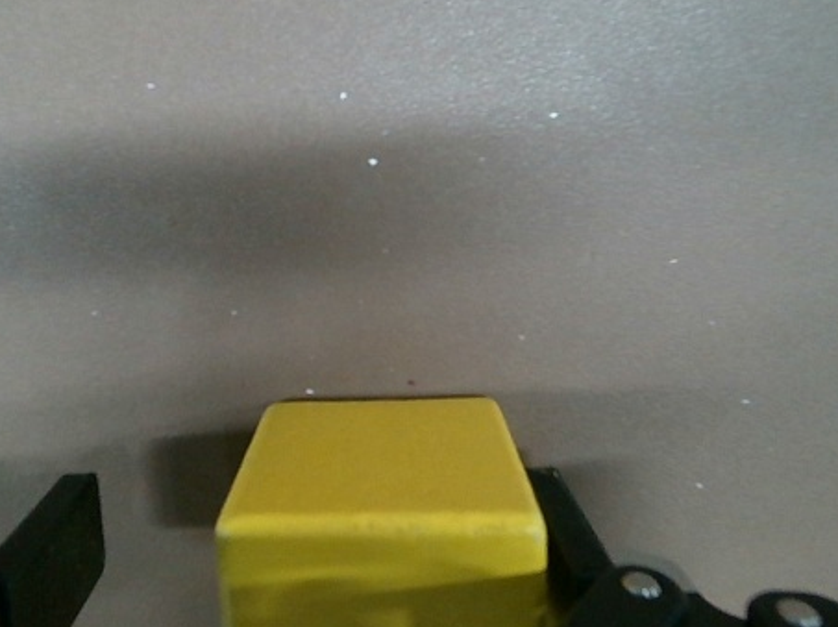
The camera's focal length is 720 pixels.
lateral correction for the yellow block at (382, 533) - Right
